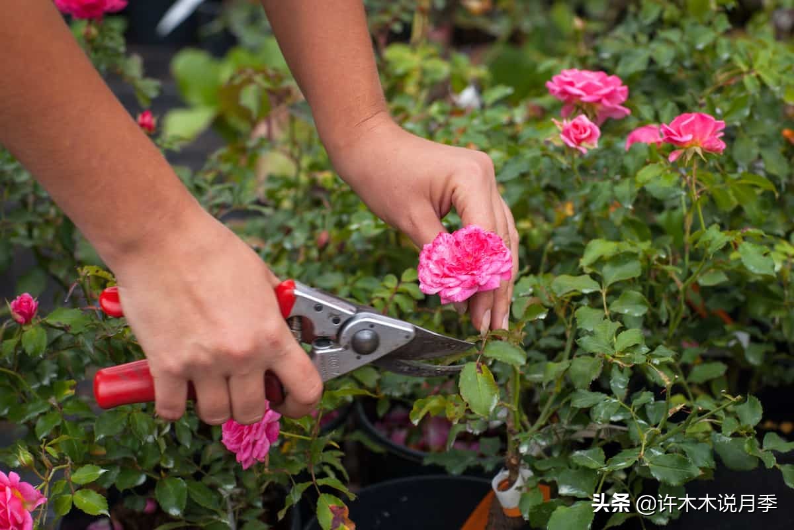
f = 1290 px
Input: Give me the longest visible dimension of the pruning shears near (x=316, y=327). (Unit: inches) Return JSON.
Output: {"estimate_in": 8.0}
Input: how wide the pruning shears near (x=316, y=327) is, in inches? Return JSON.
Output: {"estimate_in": 2.1}
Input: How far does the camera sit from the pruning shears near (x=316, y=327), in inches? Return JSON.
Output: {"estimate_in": 27.3}
